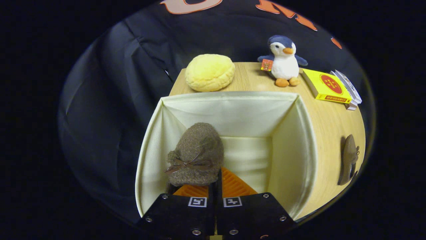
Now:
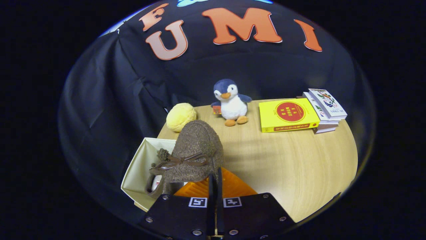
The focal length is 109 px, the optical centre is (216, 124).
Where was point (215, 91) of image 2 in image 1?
[275, 43]
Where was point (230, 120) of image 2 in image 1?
[283, 80]
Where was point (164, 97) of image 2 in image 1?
[167, 57]
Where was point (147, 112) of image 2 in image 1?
[142, 78]
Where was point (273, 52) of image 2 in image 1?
out of view
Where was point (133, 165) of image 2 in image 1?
[146, 171]
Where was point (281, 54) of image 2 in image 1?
out of view
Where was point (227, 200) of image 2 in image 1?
on the gripper
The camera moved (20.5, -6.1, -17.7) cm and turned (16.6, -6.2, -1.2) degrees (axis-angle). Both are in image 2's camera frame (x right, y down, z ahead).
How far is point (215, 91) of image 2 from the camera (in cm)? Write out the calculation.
Same point in image 1: (275, 43)
Lens distortion: too large to triangulate
Estimated depth ≈ 41.7 cm
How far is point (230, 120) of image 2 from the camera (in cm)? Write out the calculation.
Same point in image 1: (283, 80)
Lens distortion: too large to triangulate
Estimated depth ≈ 48.1 cm
